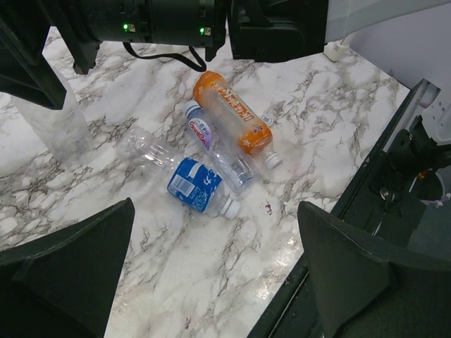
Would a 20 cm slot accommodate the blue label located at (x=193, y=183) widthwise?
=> Yes.
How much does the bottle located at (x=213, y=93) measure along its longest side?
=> I'd guess 21.5 cm.
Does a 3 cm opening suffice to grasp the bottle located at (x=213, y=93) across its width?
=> No.
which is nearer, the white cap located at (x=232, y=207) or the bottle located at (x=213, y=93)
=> Closer: the white cap
